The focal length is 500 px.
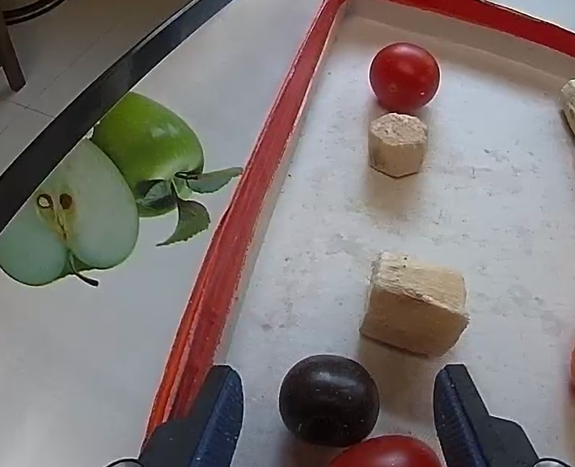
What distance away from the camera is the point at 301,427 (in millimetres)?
128

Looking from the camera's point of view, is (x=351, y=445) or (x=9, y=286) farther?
(x=9, y=286)

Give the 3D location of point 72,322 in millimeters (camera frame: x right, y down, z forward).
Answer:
(-72, 29, 153)

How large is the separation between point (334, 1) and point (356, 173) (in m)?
0.100

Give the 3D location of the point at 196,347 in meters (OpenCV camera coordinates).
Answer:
(-0.025, 0.031, 0.132)

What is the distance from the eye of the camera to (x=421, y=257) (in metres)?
0.181

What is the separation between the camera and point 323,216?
188 millimetres

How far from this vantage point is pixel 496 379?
0.506 ft

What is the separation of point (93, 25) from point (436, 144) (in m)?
1.670

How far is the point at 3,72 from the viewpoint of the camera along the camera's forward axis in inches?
55.02

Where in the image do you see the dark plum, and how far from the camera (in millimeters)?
(328, 400), 127 millimeters

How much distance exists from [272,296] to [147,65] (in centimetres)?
12.4

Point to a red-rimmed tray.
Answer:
[241, 236]

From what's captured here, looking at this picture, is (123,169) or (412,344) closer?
(412,344)

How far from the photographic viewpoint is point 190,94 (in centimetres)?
20.6

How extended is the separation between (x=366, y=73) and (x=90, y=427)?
0.656 feet

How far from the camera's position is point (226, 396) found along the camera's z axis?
0.107 m

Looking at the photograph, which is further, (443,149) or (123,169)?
(443,149)

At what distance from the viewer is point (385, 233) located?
18.6 centimetres
